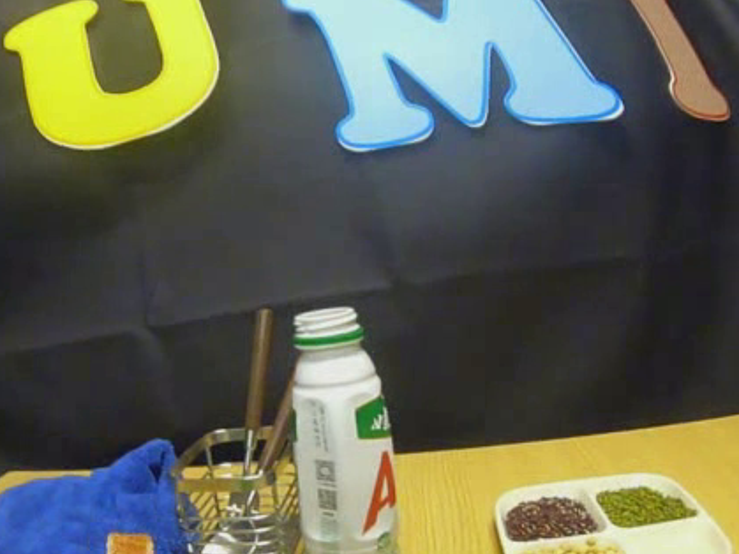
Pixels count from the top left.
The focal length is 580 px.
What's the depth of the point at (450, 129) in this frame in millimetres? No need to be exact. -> 610 millimetres or so.
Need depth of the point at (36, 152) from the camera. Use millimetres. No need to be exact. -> 627 millimetres or so.
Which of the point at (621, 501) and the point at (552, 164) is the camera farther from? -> The point at (552, 164), by depth.
